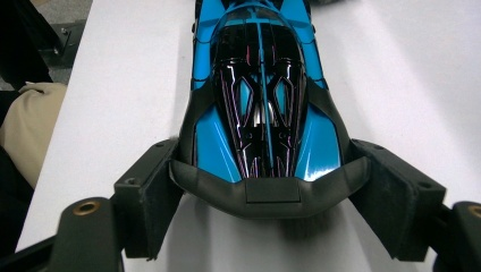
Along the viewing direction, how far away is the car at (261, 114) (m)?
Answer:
0.082
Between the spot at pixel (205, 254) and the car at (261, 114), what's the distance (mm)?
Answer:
60
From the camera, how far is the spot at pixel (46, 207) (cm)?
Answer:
10.6
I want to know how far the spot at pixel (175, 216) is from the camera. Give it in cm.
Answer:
10.5
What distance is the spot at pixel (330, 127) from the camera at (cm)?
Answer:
8.3
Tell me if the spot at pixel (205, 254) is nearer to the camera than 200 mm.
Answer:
yes
